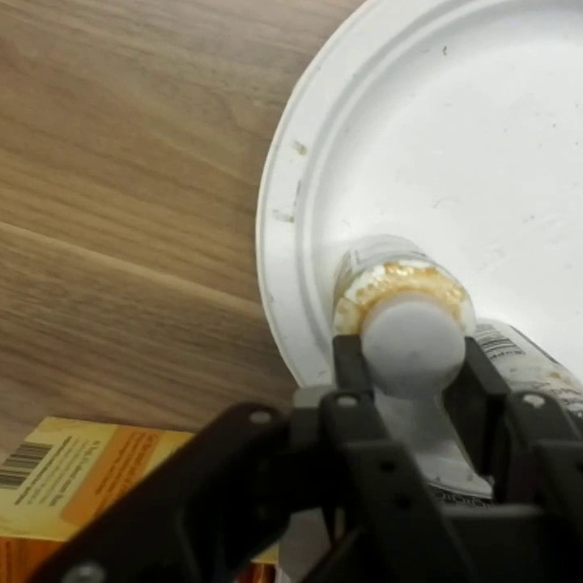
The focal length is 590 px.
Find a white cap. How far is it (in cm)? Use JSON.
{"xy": [413, 334], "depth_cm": 15.5}
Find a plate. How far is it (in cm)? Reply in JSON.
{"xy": [557, 136], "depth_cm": 23.2}
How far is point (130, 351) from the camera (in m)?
0.261
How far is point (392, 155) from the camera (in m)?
0.235
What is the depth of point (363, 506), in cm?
8.8
